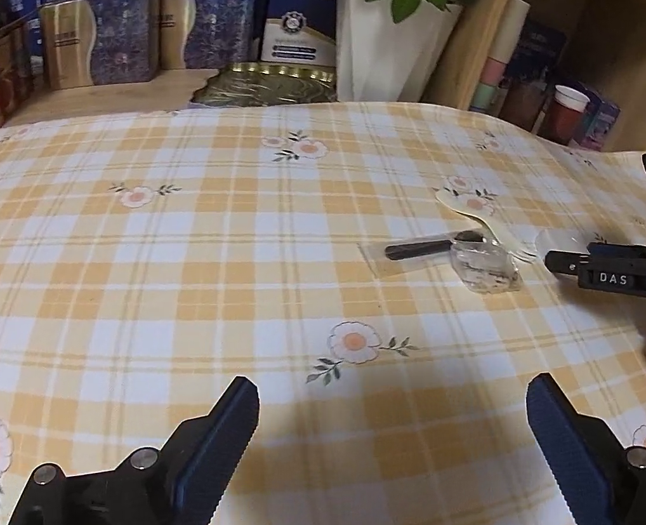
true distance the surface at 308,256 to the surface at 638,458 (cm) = 24.0
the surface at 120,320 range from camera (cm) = 21.9
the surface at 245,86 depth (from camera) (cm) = 57.2
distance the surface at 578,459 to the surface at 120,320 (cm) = 24.0
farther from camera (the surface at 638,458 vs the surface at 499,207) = surface at 499,207
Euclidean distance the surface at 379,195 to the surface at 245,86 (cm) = 36.4
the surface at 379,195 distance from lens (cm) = 34.4
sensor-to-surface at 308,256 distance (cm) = 27.8
